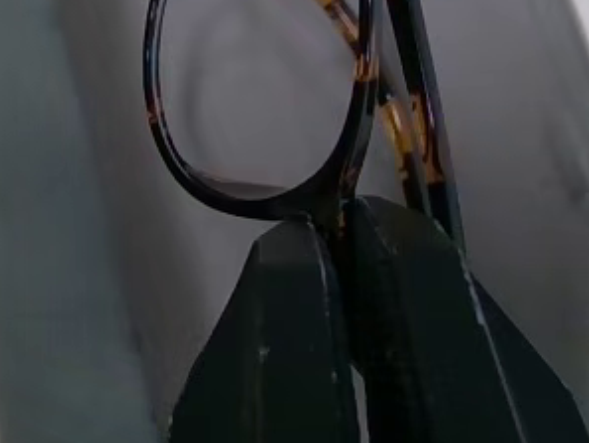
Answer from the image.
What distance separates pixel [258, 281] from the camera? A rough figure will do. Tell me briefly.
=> 8 cm from the camera.
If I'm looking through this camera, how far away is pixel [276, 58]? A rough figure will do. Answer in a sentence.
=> I'd say 15 cm.
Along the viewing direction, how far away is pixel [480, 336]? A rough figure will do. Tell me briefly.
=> Roughly 7 cm.
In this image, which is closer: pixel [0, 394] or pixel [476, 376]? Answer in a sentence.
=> I'd say pixel [476, 376].
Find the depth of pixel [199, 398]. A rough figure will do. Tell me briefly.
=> Close to 7 cm.
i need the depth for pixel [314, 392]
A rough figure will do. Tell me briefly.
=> Approximately 6 cm.
